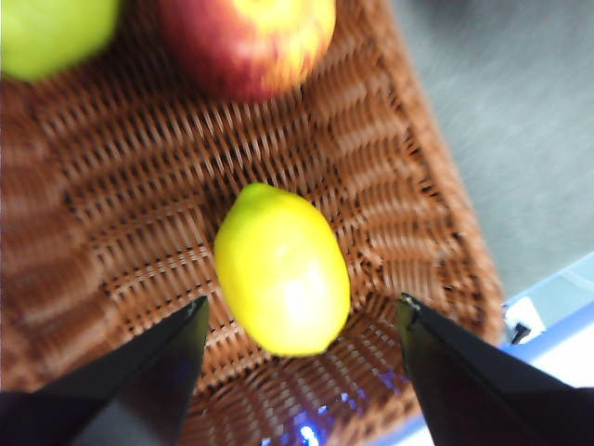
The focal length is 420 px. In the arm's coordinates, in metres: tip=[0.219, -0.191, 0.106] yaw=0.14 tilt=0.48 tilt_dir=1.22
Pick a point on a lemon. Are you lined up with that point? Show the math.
Lemon: at (282, 268)
Where the gripper would land: (279, 295)
Offset right in the image ~ 0.002 m
Offset up in the image ~ 0.011 m
Image right, in the arm's axes = (cos(yaw), sin(yaw)) = (cos(0.14), sin(0.14)) = (0.990, 0.140)
Image up, in the arm's axes = (-sin(yaw), cos(yaw)) = (-0.140, 0.990)
Move = offset right * image right + offset up * image up = 0.002 * (0.990, 0.140) + 0.011 * (-0.140, 0.990) = (0.000, 0.011) m
Target = tip + move = (0.219, -0.191) + (0.000, 0.011) = (0.219, -0.180) m
Length of the move = sqrt(0.000**2 + 0.011**2) = 0.011 m
Lined up (within 0.02 m)? 0.011 < 0.02, so yes
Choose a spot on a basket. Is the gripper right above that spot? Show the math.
Basket: at (389, 187)
Where the gripper would land: (279, 295)
Offset right in the image ~ 0.061 m
Offset up in the image ~ 0.050 m
Image right, in the arm's axes = (cos(yaw), sin(yaw)) = (cos(0.14), sin(0.14)) = (0.990, 0.140)
Image up, in the arm's axes = (-sin(yaw), cos(yaw)) = (-0.140, 0.990)
Move = offset right * image right + offset up * image up = 0.061 * (0.990, 0.140) + 0.050 * (-0.140, 0.990) = (0.053, 0.058) m
Target = tip + move = (0.219, -0.191) + (0.053, 0.058) = (0.272, -0.133) m
Length of the move = sqrt(0.053**2 + 0.058**2) = 0.079 m
Lined up (within 0.02 m)? 0.079 >= 0.02, so no
